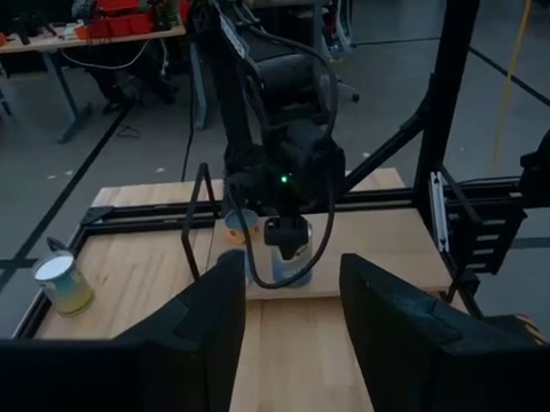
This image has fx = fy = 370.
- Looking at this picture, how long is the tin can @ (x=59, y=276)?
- I'd put the tin can @ (x=59, y=276) at 11.2 centimeters.
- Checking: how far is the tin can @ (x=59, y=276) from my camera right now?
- 60.0 centimeters.
